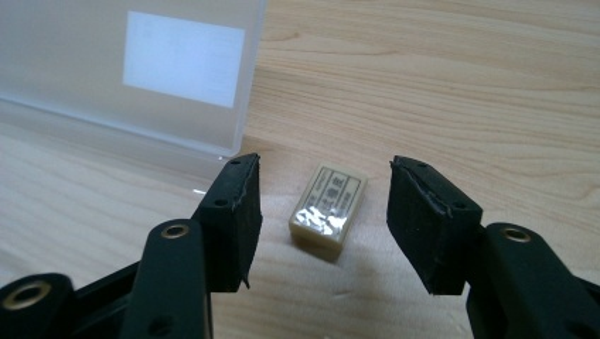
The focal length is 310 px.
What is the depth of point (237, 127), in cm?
13.0
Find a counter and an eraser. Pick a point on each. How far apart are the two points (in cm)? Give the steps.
Counter: pixel (460, 85), depth ≈ 17.9 cm
Eraser: pixel (327, 211), depth ≈ 12.3 cm
Offset across the image ≈ 10.6 cm
Depth offset = 17.9 − 12.3 = 5.6 cm
Total distance = √(offset across the image² + depth offset²) = √(10.6² + 5.6²) = 12.0 cm
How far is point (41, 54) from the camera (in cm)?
14.7
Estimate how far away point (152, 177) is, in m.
0.15
